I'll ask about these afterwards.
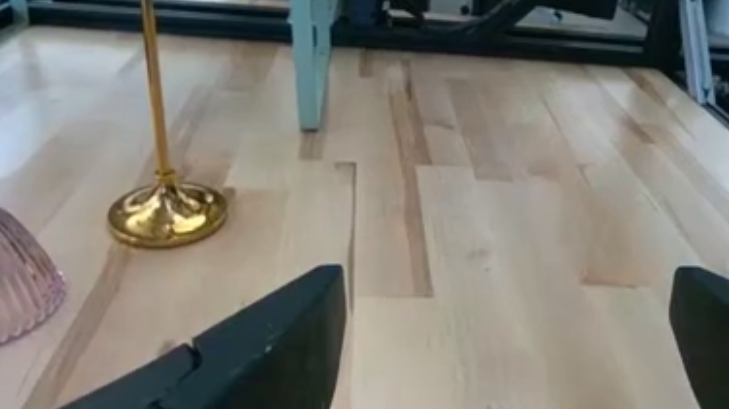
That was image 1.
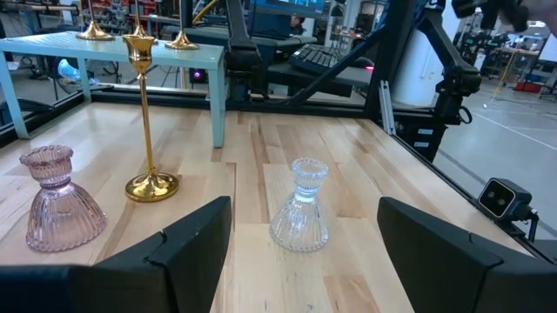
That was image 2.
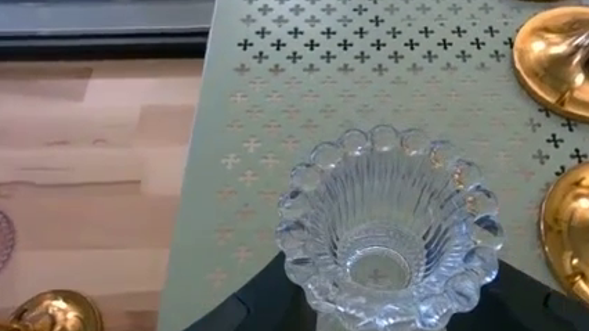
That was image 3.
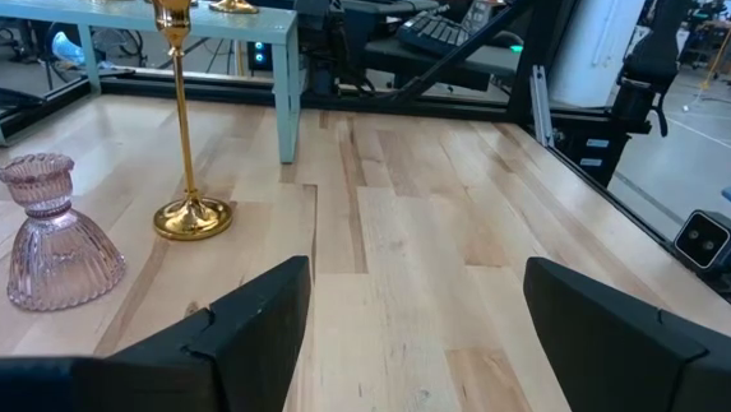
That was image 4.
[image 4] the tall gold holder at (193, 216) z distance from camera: 351mm
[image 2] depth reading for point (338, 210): 377mm
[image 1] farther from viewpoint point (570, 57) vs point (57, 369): point (570, 57)
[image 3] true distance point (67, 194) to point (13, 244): 50mm
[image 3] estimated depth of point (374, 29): 221mm
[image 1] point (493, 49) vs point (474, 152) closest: point (474, 152)
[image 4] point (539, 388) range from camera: 256mm
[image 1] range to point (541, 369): 286mm
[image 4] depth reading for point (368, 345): 269mm
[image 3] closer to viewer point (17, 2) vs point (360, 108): point (360, 108)
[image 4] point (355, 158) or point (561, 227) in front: point (561, 227)
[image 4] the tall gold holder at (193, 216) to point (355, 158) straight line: 211mm
